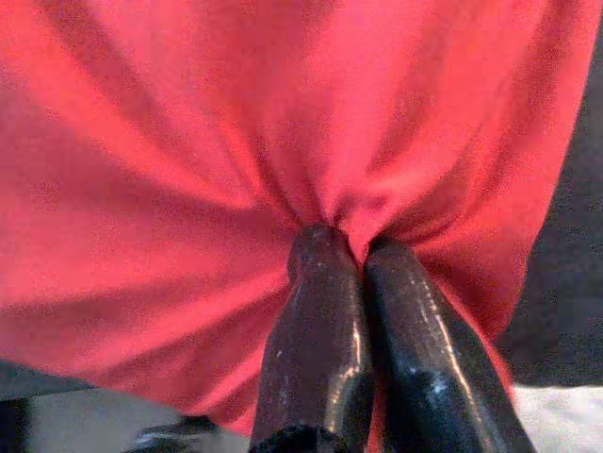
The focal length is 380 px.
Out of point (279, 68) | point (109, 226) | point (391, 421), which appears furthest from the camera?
point (109, 226)

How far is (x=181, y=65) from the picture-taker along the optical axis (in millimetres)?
84

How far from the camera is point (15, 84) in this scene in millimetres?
88

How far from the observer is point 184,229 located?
0.103 meters

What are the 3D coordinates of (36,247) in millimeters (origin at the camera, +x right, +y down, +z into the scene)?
(-74, 7, 104)

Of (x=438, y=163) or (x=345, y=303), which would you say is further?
(x=438, y=163)

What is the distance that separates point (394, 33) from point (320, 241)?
4.4 centimetres

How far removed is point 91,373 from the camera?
115 mm

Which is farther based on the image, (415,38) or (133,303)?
(133,303)

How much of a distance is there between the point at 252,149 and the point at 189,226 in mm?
29

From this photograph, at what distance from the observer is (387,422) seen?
2.38 inches

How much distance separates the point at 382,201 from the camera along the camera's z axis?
0.081 metres

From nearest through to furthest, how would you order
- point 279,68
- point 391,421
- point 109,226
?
point 391,421 < point 279,68 < point 109,226

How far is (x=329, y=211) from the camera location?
86 mm

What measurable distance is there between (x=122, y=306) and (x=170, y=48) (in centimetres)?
7.0

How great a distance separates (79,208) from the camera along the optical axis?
4.00 inches

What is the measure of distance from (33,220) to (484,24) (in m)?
0.124

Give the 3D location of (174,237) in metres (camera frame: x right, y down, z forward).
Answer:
(-0.035, 0.004, 0.103)

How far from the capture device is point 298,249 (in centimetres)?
8.2

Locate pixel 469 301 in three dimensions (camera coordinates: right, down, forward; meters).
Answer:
(0.047, 0.022, 0.105)

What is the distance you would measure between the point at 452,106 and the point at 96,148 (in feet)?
0.282

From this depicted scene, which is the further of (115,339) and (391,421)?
(115,339)

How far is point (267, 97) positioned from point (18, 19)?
58mm
